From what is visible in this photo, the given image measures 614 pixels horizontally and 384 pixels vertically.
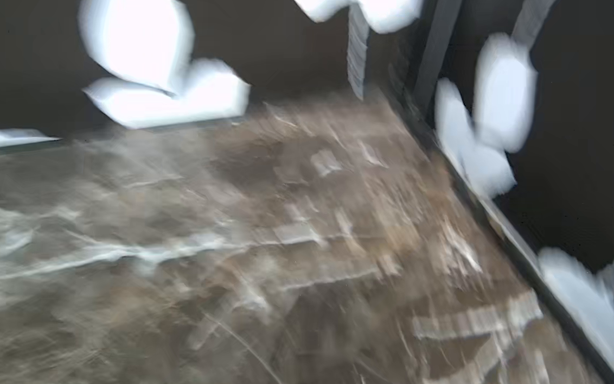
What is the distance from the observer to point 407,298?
0.906ft

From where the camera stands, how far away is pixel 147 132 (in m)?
0.398

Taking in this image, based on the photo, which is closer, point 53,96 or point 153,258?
point 153,258

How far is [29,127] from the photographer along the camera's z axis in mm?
409

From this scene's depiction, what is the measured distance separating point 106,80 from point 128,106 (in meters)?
0.030

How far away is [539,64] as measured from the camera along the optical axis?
318 millimetres

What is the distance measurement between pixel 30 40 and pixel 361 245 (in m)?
0.325

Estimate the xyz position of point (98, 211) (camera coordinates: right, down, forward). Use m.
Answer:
(-0.166, 0.018, 0.331)

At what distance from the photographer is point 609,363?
0.247 meters

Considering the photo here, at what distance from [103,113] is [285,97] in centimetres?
18.6

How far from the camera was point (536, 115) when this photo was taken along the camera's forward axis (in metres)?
0.328

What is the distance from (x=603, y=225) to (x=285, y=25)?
1.193 feet

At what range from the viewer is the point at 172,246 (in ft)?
1.014

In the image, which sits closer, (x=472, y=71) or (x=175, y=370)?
(x=175, y=370)

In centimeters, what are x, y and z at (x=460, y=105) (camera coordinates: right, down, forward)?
(18.9, -9.6, 43.1)

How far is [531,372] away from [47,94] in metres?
0.479

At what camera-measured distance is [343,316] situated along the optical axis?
10.54 inches

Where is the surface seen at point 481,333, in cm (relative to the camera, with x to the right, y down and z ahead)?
(13.5, 10.2, 25.6)

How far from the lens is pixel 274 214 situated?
33.2 centimetres

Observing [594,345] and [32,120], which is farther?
[32,120]

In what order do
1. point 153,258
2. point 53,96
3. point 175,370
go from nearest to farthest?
point 175,370, point 153,258, point 53,96

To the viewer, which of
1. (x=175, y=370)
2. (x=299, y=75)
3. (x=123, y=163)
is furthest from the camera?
(x=299, y=75)
